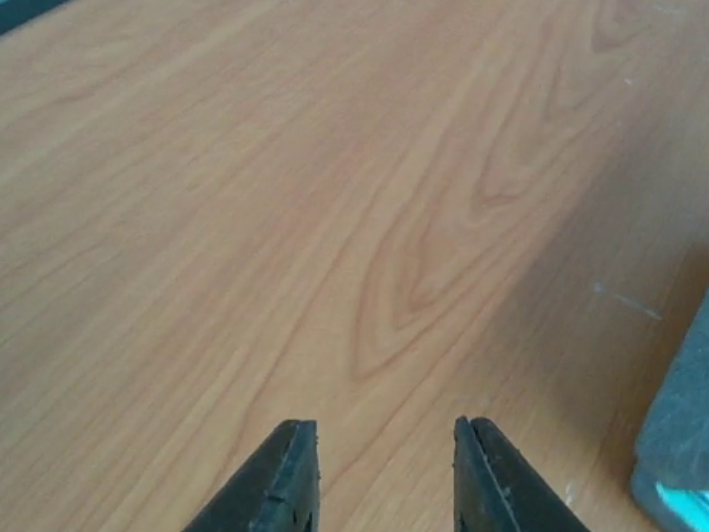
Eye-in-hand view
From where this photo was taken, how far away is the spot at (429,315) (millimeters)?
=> I'd say 236 millimeters.
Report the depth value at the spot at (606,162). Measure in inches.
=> It's about 11.6 inches away.
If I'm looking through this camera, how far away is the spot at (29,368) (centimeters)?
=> Roughly 19.6 centimeters.
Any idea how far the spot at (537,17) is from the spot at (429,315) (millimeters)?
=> It's about 200 millimeters.
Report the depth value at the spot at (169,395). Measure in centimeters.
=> It's roughly 20.2 centimeters from the lens.
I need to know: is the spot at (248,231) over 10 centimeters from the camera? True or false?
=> True.
